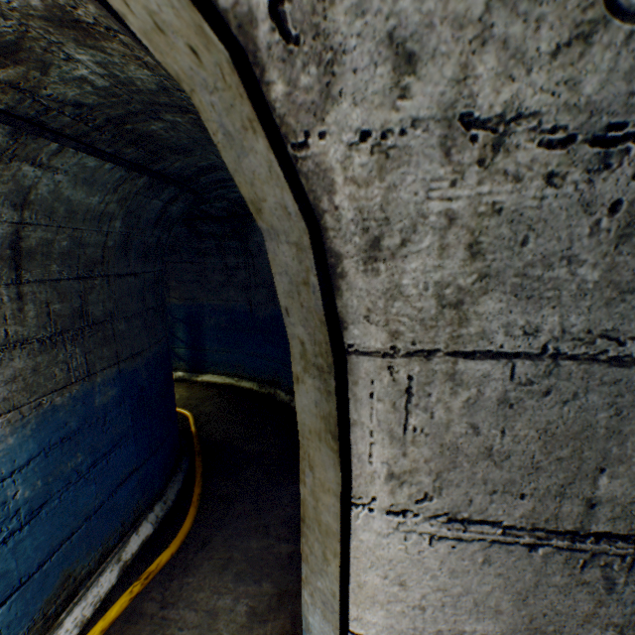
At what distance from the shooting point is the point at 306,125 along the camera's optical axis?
41cm

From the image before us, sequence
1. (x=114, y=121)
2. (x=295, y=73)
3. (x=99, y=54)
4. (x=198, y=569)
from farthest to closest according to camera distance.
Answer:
(x=198, y=569)
(x=114, y=121)
(x=99, y=54)
(x=295, y=73)

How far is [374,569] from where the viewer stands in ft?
2.16

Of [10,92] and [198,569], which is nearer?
[10,92]

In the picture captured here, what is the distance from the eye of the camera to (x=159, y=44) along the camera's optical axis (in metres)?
0.42

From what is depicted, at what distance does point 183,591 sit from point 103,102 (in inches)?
121

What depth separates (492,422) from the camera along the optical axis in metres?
0.55

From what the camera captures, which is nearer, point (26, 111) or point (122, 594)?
point (26, 111)

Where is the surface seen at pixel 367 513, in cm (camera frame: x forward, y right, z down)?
(64, 10, 39)

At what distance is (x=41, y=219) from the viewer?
1.72 meters

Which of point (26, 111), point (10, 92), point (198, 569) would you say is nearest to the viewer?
point (10, 92)

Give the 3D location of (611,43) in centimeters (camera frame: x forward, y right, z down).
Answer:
(33, 31, -29)

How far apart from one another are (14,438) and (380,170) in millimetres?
2320

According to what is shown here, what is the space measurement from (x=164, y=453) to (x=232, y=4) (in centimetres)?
357

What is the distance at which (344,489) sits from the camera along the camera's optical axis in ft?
2.06

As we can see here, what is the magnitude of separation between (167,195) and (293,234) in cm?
249

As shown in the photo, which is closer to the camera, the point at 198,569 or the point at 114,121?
the point at 114,121

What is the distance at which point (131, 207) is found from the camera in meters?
2.29

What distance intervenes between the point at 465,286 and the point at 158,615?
2.99 metres

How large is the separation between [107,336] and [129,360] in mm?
317

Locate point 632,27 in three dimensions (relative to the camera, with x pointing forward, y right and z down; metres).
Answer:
(0.32, 0.32, -0.30)

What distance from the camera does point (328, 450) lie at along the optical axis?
2.07ft

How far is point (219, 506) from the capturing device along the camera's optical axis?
310 cm
